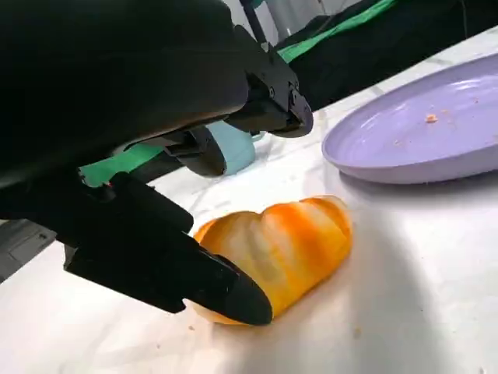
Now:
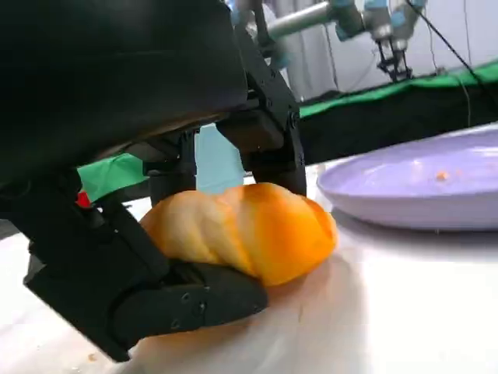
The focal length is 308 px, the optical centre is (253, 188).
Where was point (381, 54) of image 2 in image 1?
out of view
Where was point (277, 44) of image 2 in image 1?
out of view
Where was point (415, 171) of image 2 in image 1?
[406, 116]
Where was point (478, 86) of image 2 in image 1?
out of view
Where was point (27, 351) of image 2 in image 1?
[138, 332]
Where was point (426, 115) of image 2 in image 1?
[417, 29]
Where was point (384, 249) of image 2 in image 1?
[384, 206]
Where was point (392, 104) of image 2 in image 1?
[381, 25]
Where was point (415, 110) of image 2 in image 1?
[405, 25]
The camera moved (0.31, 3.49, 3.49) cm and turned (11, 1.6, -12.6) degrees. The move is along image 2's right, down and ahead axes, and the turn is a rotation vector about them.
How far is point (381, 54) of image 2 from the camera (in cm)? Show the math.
Match in image 1: out of view, so can't triangulate
Depth by eye ≈ 113.5 cm
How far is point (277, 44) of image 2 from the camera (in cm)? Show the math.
Match in image 1: out of view, so can't triangulate
Depth by eye ≈ 128.8 cm
